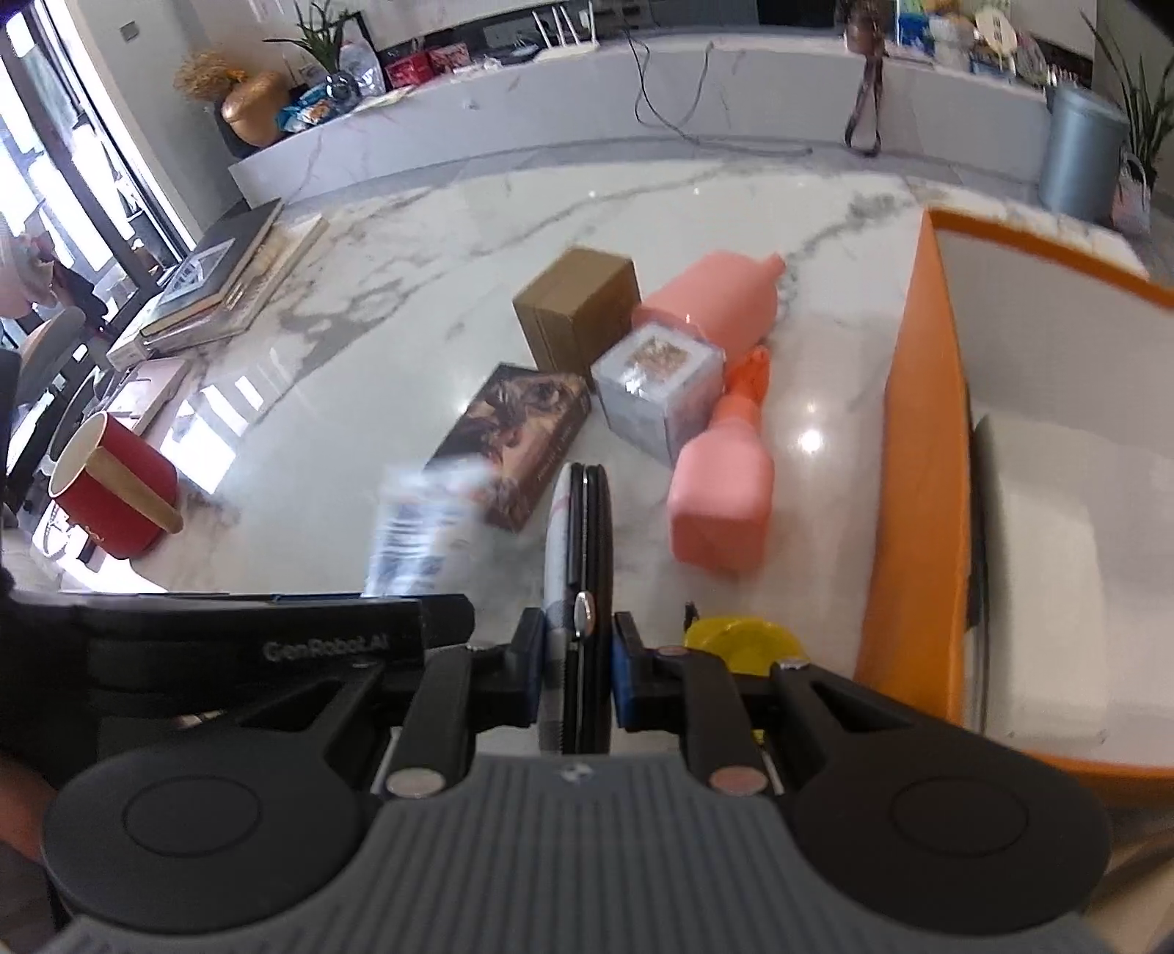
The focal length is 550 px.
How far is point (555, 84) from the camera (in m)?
1.356
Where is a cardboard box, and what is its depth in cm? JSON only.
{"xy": [577, 310], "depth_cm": 27.0}
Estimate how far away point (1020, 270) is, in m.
0.173
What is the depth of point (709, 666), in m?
0.091
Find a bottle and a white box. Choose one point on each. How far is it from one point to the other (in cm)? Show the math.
Bottle: pixel (723, 478), depth ≈ 21.3 cm
White box: pixel (658, 385), depth ≈ 24.5 cm
Offset in the image plane ≈ 4.8 cm
Depth offset = 24.5 - 21.3 = 3.2 cm
Total distance = √(offset in the image plane² + depth offset²) = √(4.8² + 3.2²) = 5.8 cm
